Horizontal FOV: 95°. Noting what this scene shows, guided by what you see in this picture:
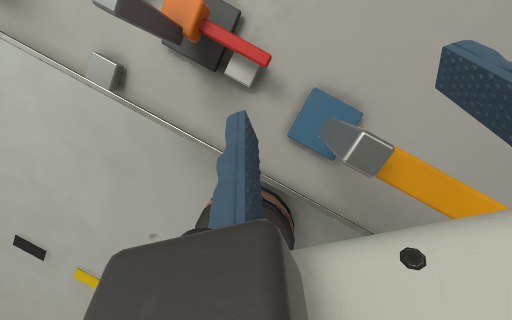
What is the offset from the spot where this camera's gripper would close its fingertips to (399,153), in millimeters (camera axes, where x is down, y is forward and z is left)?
(14, 89, -137)

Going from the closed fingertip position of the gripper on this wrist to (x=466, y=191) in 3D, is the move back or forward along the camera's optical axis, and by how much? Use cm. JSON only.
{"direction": "forward", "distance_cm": 8.9}

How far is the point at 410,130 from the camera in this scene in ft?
1.276

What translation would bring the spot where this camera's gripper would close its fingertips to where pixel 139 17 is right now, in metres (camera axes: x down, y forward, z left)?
(-0.118, 0.094, 0.111)

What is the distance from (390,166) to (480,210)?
0.314 ft

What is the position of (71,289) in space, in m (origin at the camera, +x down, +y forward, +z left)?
(0.927, 1.699, 1.321)

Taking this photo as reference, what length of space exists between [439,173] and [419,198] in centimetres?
2.9

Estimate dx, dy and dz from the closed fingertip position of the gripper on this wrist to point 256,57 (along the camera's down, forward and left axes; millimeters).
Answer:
(-119, 188, -2)

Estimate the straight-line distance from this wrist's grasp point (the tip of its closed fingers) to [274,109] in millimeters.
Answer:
283

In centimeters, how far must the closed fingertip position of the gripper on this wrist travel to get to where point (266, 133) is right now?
28.7

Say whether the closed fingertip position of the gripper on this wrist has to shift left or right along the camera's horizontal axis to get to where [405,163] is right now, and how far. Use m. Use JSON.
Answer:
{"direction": "right", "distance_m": 0.144}

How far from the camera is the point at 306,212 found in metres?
1.330

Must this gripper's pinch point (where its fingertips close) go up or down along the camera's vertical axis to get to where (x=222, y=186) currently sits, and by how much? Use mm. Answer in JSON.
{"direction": "down", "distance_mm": 30}

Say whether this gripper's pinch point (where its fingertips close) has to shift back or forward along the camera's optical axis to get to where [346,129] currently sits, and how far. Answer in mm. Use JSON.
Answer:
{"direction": "forward", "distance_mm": 73}

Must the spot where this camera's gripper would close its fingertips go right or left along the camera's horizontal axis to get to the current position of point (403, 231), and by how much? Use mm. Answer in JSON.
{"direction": "right", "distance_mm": 33}

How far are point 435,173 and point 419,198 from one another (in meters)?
0.028

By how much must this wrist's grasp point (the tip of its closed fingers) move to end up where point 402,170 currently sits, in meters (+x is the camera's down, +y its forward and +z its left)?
(0.030, 0.092, -0.142)

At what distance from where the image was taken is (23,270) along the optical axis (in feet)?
5.620

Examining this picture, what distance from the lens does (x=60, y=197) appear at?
151.6cm

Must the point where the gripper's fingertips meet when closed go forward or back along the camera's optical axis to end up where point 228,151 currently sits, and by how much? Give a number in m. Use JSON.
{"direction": "back", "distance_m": 0.030}
